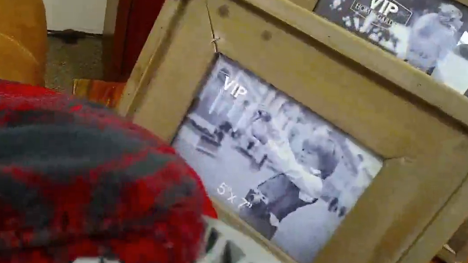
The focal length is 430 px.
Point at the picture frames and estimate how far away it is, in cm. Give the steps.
Pixel: (322, 138)
Edge pixels: (141, 51), (454, 230)
Size in the image = sqrt((454 - 141)^2 + (230 - 51)^2) = 361 px
Real size ≈ 29.8 cm
Distance from the camera = focal length * real size / size in the image = 430 * 29.8 / 361 = 35.5 cm
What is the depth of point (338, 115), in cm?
32.8
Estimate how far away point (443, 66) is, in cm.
45.9
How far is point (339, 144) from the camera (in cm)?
33.5
